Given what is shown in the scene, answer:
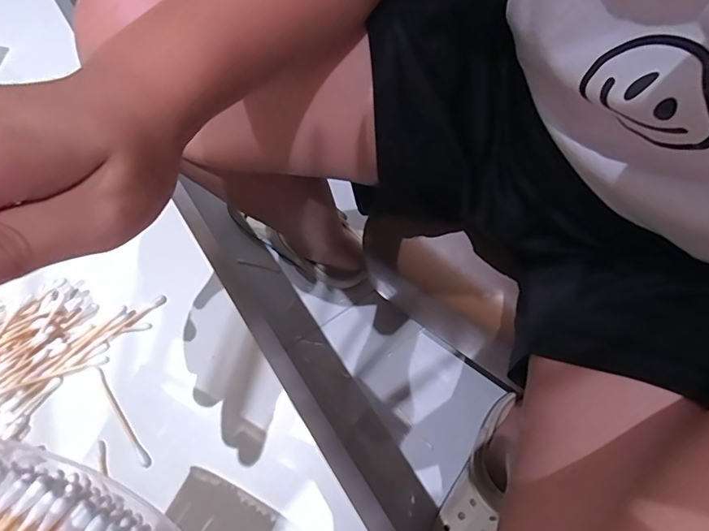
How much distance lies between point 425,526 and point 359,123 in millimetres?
823

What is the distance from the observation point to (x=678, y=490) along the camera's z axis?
17.7 cm

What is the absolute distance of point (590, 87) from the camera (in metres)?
0.23

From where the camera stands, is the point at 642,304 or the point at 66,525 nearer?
the point at 66,525

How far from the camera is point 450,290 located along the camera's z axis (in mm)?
470

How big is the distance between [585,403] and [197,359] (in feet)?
0.77

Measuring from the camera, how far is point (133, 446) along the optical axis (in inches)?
10.78

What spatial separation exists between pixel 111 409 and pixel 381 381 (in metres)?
0.41

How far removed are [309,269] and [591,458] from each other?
0.47 meters

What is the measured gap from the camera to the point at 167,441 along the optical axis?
274 mm

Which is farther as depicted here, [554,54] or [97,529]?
[554,54]

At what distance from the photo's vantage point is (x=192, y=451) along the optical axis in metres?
0.27

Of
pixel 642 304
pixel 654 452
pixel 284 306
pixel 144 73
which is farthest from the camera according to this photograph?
pixel 284 306

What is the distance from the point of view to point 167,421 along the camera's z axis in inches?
10.96

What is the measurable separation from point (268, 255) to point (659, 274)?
0.54m

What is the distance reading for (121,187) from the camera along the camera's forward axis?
0.14 meters

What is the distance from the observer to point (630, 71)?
0.698 ft

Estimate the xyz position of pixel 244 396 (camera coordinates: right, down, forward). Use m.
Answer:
(-0.068, 0.081, 0.281)

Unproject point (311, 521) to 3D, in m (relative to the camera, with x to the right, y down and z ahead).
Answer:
(-0.025, 0.143, 0.255)

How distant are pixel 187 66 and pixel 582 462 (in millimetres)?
270

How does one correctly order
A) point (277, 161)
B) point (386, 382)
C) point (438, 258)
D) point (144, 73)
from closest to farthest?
1. point (144, 73)
2. point (277, 161)
3. point (438, 258)
4. point (386, 382)

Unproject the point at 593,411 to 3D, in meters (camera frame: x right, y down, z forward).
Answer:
(0.134, 0.082, 0.259)

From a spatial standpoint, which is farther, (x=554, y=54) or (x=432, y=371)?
(x=432, y=371)
